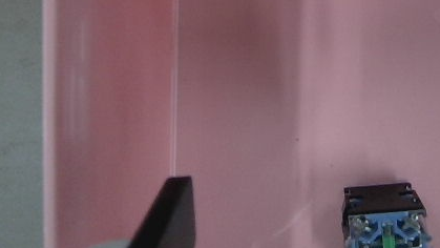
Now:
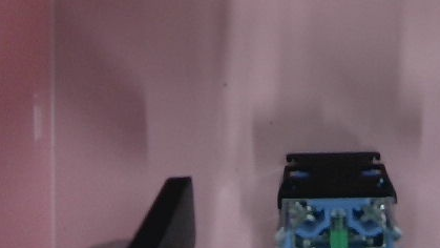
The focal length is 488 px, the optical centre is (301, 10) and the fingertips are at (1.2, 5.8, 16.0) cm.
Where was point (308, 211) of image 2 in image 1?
[366, 224]
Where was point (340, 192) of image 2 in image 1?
[387, 208]
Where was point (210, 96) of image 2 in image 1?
[286, 147]
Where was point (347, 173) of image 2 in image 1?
[390, 196]
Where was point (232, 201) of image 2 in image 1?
[306, 222]
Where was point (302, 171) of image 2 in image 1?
[357, 198]
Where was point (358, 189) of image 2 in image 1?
[399, 206]
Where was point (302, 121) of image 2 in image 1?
[354, 163]
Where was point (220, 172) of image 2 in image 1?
[295, 202]
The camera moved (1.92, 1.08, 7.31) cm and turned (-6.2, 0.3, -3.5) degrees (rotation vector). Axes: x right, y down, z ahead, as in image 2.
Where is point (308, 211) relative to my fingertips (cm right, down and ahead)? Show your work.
In image 1: (366, 224)
Lens distortion: small
Corrected for the turn = (366, 224) rotated by (6.2, -0.3, 3.5) degrees = (350, 167)
Disparity in y = 167 − 211 = -44 px
Pixels from centre = 167 − 10 = 157 px
Depth = (focal length × move down − pixels from centre × move ahead) / disparity = (488 × 1.08 − 157 × 7.31) / (-44) = (527.04 − 1147.67) / (-44) = -620.63 / (-44) = 14.1 cm
Right of the camera = (x − centre x) × depth / focal length = (308 − 301) × 14.1 / 488 = 0.2 cm
Down from the camera = (y − centre y) × depth / focal length = (211 − 10) × 14.1 / 488 = 5.8 cm
Offset = (right, down, depth) − fingertips = (0.2, 5.8, 14.1) − (1.2, 5.8, 16.0) = (-1.0, 0.0, -1.9) cm
Would the fingertips close on that exact spot? yes
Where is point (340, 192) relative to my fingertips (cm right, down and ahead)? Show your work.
In image 1: (387, 208)
Lens distortion: small
Corrected for the turn = (387, 208) rotated by (6.2, -0.3, 3.5) degrees = (371, 153)
Disparity in y = 153 − 192 = -39 px
Pixels from centre = 153 − 10 = 143 px
Depth = (focal length × move down − pixels from centre × move ahead) / disparity = (488 × 1.08 − 143 × 7.31) / (-39) = (527.04 − 1045.33) / (-39) = -518.29 / (-39) = 13.3 cm
Right of the camera = (x − centre x) × depth / focal length = (340 − 301) × 13.3 / 488 = 1.1 cm
Down from the camera = (y − centre y) × depth / focal length = (192 − 10) × 13.3 / 488 = 5.0 cm
Offset = (right, down, depth) − fingertips = (1.1, 5.0, 13.3) − (1.2, 5.8, 16.0) = (-0.1, -0.8, -2.7) cm
Would the fingertips close on that exact spot? maybe
